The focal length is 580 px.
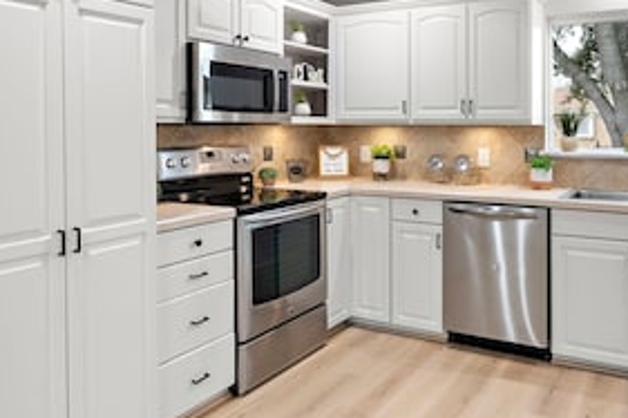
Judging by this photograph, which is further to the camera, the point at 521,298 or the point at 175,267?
the point at 521,298

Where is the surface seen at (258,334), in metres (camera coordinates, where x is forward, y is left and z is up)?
(3.21, 0.26, -0.63)

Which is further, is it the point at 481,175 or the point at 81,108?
the point at 481,175

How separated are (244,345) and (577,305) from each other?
5.98ft

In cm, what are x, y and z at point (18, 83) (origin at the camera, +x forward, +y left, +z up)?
(201, 95, 43)

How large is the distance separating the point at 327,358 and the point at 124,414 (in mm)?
1332

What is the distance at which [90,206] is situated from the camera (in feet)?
7.48

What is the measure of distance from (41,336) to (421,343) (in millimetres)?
2283

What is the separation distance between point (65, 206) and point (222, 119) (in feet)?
4.07

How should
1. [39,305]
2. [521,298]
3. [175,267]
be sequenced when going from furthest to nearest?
[521,298], [175,267], [39,305]

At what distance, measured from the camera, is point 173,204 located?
3231mm

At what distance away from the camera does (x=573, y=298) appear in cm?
320

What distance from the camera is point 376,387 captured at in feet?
10.4

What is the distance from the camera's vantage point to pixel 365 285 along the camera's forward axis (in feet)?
13.1

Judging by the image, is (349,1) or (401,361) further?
(349,1)

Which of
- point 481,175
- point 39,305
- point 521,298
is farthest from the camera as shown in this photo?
point 481,175

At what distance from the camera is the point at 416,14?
12.9 feet

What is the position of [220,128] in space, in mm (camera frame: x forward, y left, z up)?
(3845, 586, 544)

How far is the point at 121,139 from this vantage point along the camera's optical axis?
7.73ft

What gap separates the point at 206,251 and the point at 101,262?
24.8 inches

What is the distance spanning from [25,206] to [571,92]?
11.1ft

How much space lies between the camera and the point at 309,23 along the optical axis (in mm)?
4346

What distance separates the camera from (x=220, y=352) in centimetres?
303
